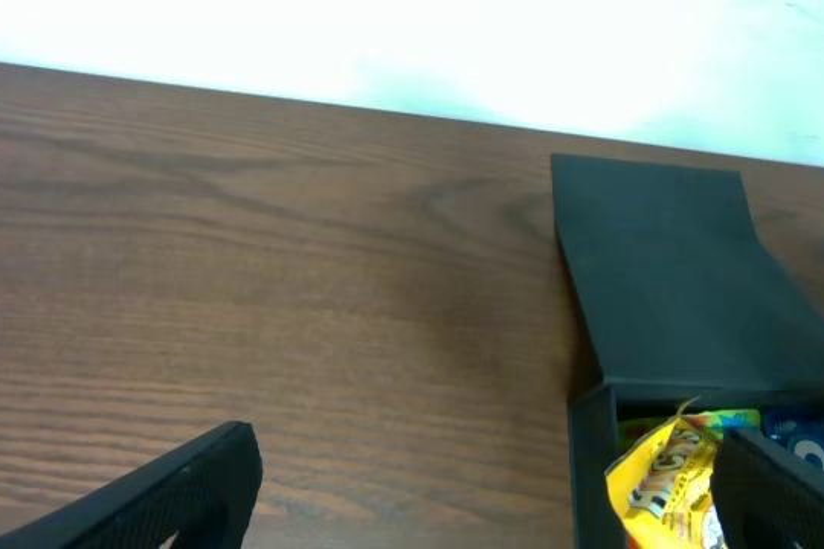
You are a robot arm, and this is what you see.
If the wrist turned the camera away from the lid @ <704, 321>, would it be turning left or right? left
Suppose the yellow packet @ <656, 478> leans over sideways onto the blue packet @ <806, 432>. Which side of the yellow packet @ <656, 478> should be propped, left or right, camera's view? right
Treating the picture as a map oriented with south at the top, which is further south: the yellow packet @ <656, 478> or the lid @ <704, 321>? the lid
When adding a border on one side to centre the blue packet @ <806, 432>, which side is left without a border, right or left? left
